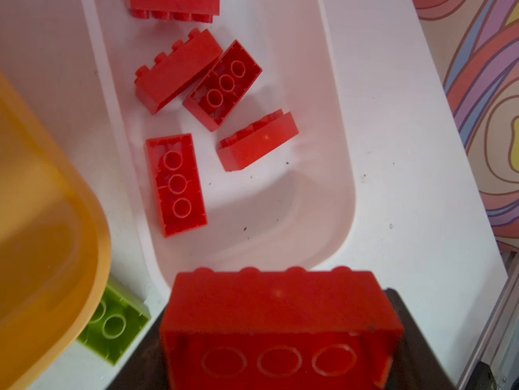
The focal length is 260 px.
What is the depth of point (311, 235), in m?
0.221
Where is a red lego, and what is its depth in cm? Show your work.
Pixel: (296, 334)
Opposite edges: (161, 337), (403, 331)
Apparent size = sqrt((403 - 161)^2 + (337 - 331)^2) = 242 px
Real size ≈ 6.4 cm
Depth = focal length * real size / apparent size = 260 * 6.4 / 242 = 6.9 cm
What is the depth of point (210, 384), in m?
0.073
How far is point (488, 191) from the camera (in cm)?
48.4
